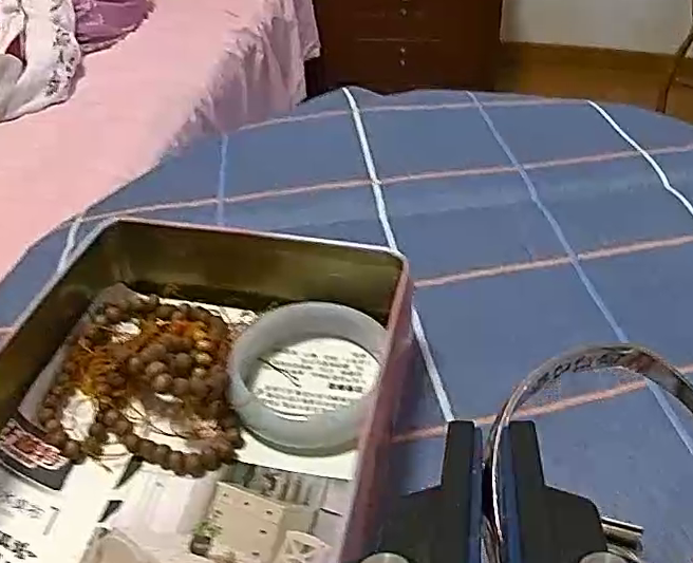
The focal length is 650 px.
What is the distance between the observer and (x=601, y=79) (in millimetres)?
2002

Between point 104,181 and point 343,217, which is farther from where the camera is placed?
point 104,181

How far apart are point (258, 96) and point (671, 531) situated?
113.3 cm

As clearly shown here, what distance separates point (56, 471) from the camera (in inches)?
9.18

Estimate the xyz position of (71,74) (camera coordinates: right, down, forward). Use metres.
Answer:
(-0.461, -0.326, 0.958)

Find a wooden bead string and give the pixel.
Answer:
(139, 380)

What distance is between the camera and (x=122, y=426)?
0.799 ft

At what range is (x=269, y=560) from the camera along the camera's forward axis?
0.209 m

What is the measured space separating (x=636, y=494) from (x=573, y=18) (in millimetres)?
2155

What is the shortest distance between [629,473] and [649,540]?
31mm

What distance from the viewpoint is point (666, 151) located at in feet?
1.317

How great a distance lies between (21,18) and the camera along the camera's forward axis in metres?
0.941

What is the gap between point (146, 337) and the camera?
0.271 meters

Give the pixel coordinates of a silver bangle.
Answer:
(689, 401)

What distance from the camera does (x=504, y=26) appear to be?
206.4cm

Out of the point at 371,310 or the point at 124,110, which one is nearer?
the point at 371,310

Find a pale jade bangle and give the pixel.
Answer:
[308, 391]

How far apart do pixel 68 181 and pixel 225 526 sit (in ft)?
2.044

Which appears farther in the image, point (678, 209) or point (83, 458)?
point (678, 209)

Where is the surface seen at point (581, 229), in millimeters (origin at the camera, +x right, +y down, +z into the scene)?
(130, -29, 346)
